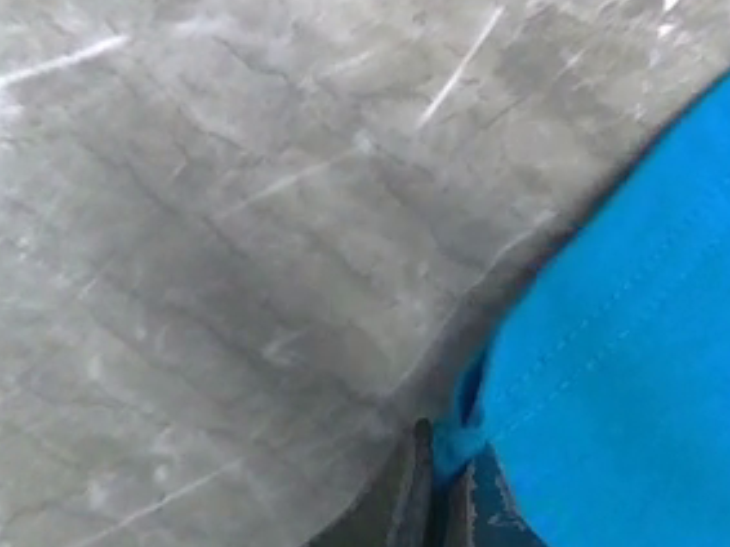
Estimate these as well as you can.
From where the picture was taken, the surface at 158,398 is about 15.3 cm away.
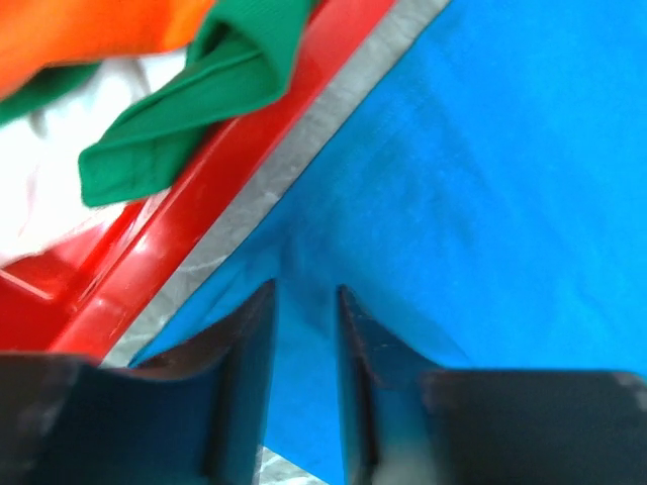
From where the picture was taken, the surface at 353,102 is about 18.2 cm away.
